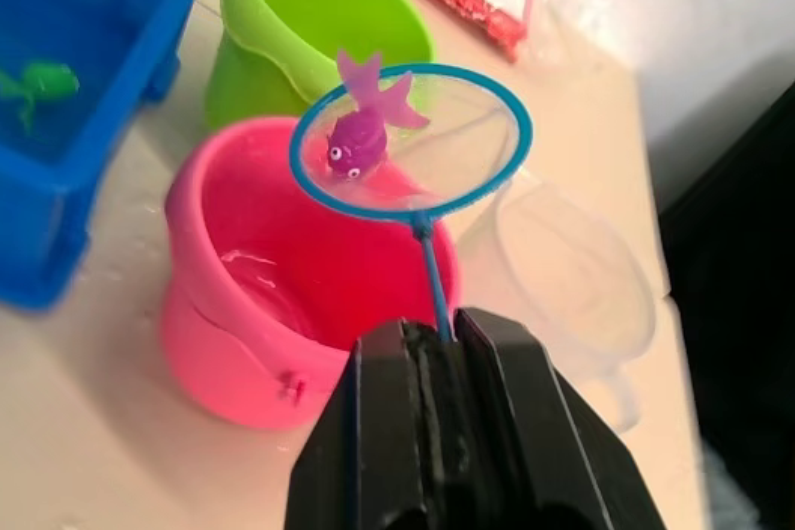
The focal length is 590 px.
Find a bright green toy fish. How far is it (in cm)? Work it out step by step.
Location: (45, 80)
Edges: (3, 98), (53, 62)
Size in pixels = sqrt((53 - 3)^2 + (98 - 62)^2) = 62 px
Real size ≈ 2.8 cm
Distance from the camera = focal length * real size / size in pixels = 590 * 2.8 / 62 = 26.6 cm
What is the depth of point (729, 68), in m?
0.76
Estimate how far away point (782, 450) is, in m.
0.82
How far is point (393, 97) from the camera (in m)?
0.19
